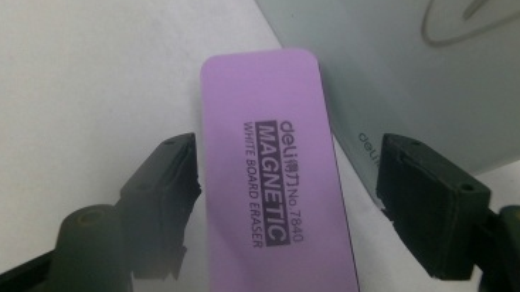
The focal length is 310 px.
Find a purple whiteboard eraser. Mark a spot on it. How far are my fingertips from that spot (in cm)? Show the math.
Where the fingertips would meet: pixel (284, 152), depth ≈ 11.2 cm
Purple whiteboard eraser: pixel (282, 261), depth ≈ 10.4 cm
Forward = object depth - fingertip depth = 10.4 - 11.2 = -0.8 cm
Right of the fingertips ≈ -0.1 cm
Down from the fingertips ≈ 3.7 cm
Total distance = sqrt(forward^2 + right^2 + down^2) = sqrt((-0.8)^2 + (-0.1)^2 + 3.7^2) = 3.8 cm
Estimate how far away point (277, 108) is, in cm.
12.2
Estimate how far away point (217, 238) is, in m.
0.107
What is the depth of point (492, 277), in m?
0.062
